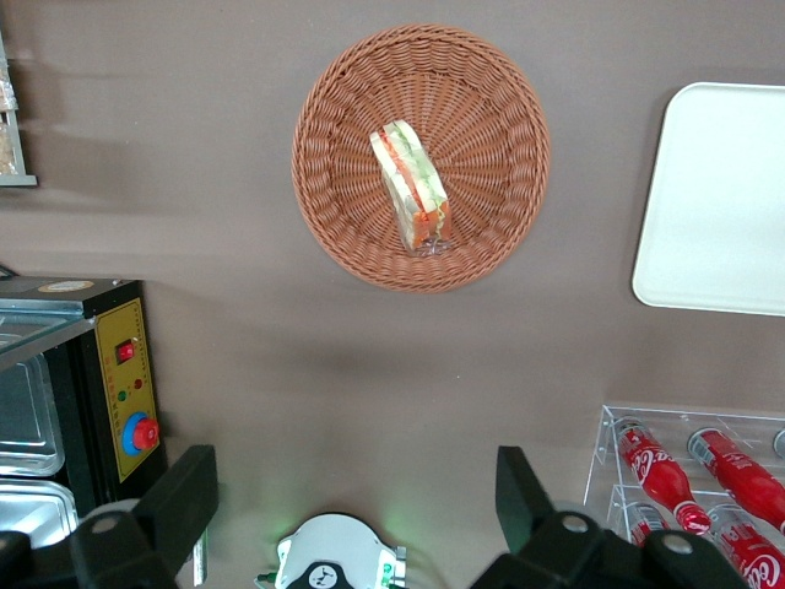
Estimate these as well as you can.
the sandwich at (410, 187) forward separation from the fingertips along the gripper's axis: 35.1 centimetres
required lateral move for the sandwich at (410, 187): right
the sandwich at (410, 187) up/down offset (gripper frame): up 11.3 centimetres
